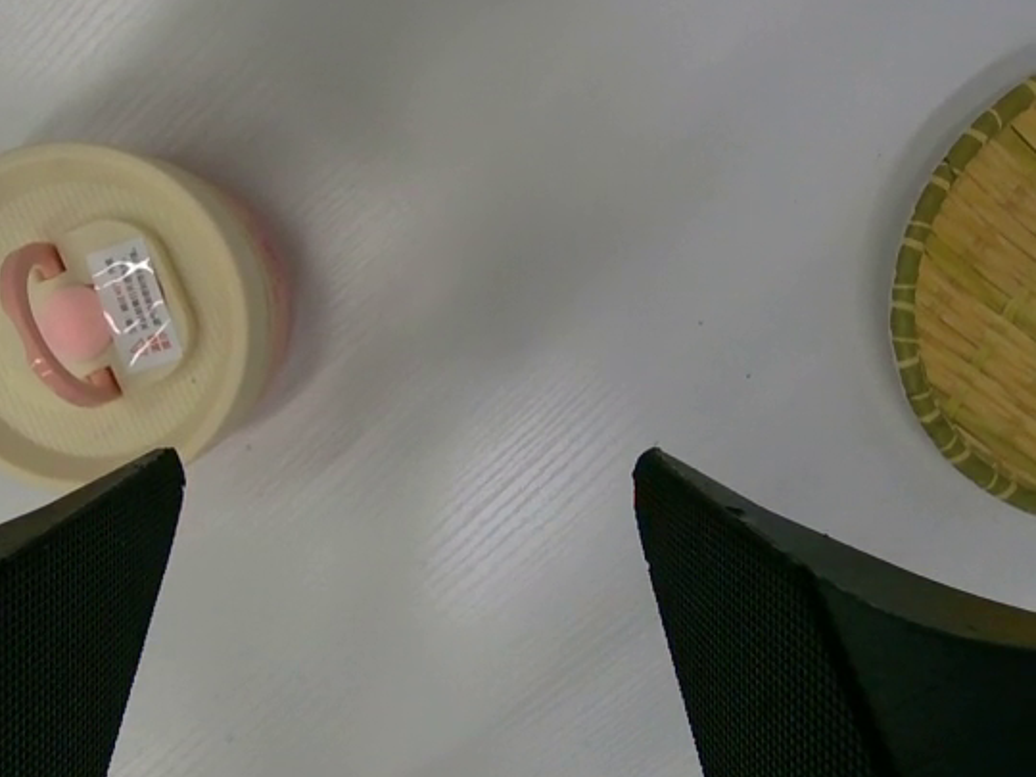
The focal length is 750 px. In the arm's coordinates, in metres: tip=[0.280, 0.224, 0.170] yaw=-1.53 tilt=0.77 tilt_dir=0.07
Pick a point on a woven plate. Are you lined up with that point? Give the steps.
Woven plate: pixel (965, 267)
Spot straight below the gripper: (418, 369)
Error right in the image ≈ 0.205 m
Error up in the image ≈ 0.044 m
Image right, in the arm's axes = (cos(yaw), sin(yaw)) = (cos(-1.53), sin(-1.53)) = (0.041, -0.999)
Image up, in the arm's axes = (-sin(yaw), cos(yaw)) = (0.999, 0.041)
Move = error right · image right + error up · image up = 0.205 · (0.041, -0.999) + 0.044 · (0.999, 0.041) = (0.052, -0.203) m
New position = tip + move = (0.280, 0.224) + (0.052, -0.203) = (0.332, 0.021) m
Length of the move = √(0.052² + (-0.203)²) = 0.210 m
Lined up (within 0.02 m)? 0.210 ≥ 0.02, so no
